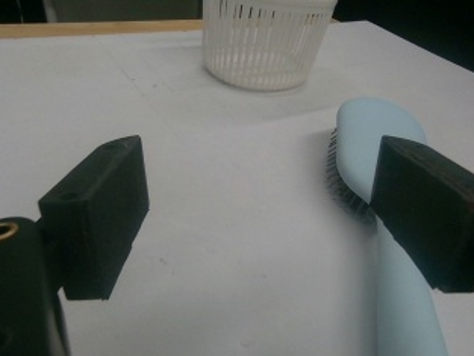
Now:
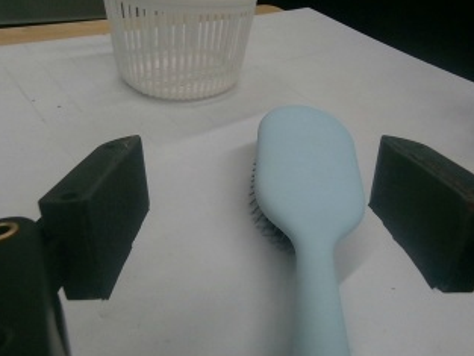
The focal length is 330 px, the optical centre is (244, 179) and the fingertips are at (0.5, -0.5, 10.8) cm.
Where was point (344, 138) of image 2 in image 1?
[416, 127]
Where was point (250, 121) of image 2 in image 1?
[320, 113]
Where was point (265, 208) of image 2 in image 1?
[350, 181]
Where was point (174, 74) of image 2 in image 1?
[255, 67]
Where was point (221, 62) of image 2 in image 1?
[293, 62]
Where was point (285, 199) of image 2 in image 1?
[368, 172]
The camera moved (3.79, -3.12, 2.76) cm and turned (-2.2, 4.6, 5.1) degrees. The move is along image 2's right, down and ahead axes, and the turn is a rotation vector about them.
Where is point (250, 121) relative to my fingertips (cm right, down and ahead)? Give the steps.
Match in image 1: (320, 113)
Lens distortion: small
Without the rotation = (320, 113) rotated by (2.2, -4.6, -5.1) degrees = (286, 95)
Disparity in x = 286 − 250 = 36 px
Pixels from centre = 286 − 244 = 42 px
Depth = (focal length × move right − pixels from centre × move ahead) ÷ disparity = (330 × 3.79 − 42 × 2.76) ÷ 36 = (1250.7 − 115.92) ÷ 36 = 1134.78 ÷ 36 = 31.5 cm
Right of the camera = (x − centre x) × depth ÷ focal length = (250 − 244) × 31.5 ÷ 330 = 0.6 cm
Down from the camera = (y − centre y) × depth ÷ focal length = (121 − 179) × 31.5 ÷ 330 = -5.5 cm
Offset = (right, down, depth) − fingertips = (0.6, -5.5, 31.5) − (0.5, -0.5, 10.8) = (0.1, -5.0, 20.7) cm
Between the fingers? no
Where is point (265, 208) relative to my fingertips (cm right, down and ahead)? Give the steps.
Match in image 1: (350, 181)
Lens distortion: small
Without the rotation = (350, 181) rotated by (2.2, -4.6, -5.1) degrees = (321, 160)
Disparity in x = 321 − 265 = 56 px
Pixels from centre = 321 − 244 = 77 px
Depth = (focal length × move right − pixels from centre × move ahead) ÷ disparity = (330 × 3.79 − 77 × 2.76) ÷ 56 = (1250.7 − 212.52) ÷ 56 = 1038.18 ÷ 56 = 18.5 cm
Right of the camera = (x − centre x) × depth ÷ focal length = (265 − 244) × 18.5 ÷ 330 = 1.2 cm
Down from the camera = (y − centre y) × depth ÷ focal length = (208 − 179) × 18.5 ÷ 330 = 1.6 cm
Offset = (right, down, depth) − fingertips = (1.2, 1.6, 18.5) − (0.5, -0.5, 10.8) = (0.7, 2.1, 7.7) cm
Between the fingers? no
